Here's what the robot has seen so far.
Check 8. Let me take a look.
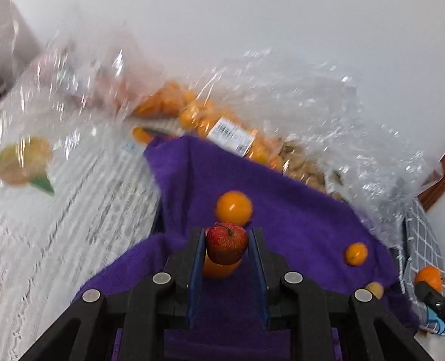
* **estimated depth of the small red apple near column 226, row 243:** 0.112m
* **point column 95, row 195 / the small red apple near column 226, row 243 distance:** 0.134m
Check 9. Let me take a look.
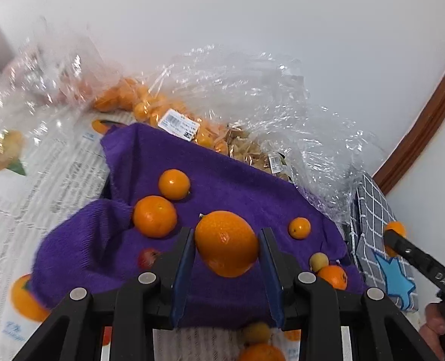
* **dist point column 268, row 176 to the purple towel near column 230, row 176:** 0.062m
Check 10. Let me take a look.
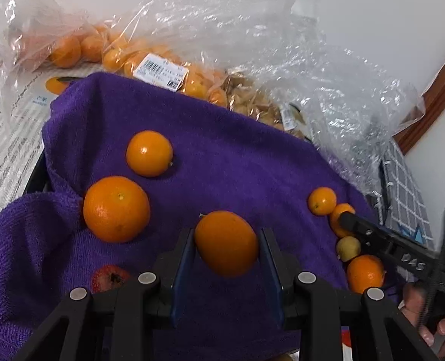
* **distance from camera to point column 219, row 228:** 0.114m
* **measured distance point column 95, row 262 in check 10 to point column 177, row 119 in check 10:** 0.145m
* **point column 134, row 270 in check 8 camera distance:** 0.119m
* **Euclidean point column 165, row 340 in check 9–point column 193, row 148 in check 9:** 0.228m
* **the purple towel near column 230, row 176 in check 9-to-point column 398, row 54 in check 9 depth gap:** 0.070m
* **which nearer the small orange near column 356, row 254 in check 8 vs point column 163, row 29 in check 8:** the small orange near column 356, row 254 in check 8
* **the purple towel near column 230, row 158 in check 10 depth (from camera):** 0.233m
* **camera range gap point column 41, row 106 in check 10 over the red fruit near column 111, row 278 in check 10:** 0.063m
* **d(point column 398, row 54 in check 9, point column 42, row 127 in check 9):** 0.724m
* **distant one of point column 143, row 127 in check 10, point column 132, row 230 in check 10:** point column 143, row 127 in check 10
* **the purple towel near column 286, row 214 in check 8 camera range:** 0.282m
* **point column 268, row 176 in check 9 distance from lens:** 0.347m
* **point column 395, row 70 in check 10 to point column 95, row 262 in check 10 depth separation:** 0.273m
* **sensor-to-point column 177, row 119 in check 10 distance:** 0.211m
